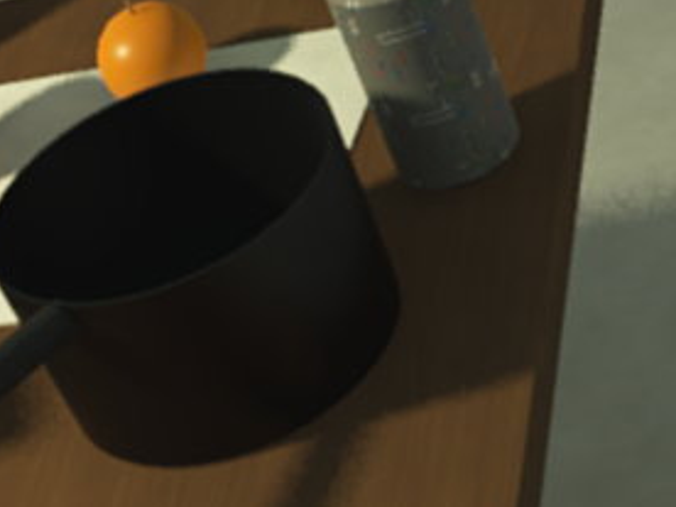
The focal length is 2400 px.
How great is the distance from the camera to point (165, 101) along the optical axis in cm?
134.4

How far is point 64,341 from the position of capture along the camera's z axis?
3.925 ft

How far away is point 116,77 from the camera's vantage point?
60.02 inches

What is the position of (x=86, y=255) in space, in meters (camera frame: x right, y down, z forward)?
(-0.143, 0.001, 1.360)

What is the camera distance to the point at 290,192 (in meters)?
1.366

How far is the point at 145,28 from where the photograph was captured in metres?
1.517

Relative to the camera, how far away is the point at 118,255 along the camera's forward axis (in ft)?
4.514

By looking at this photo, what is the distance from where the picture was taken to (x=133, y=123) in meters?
1.348

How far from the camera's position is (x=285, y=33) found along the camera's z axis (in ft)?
5.191

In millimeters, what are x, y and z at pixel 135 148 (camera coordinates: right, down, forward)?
(-114, -60, 1356)

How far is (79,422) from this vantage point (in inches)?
50.75

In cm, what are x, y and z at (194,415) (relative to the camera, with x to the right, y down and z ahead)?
(-7.3, 8.3, 122.7)
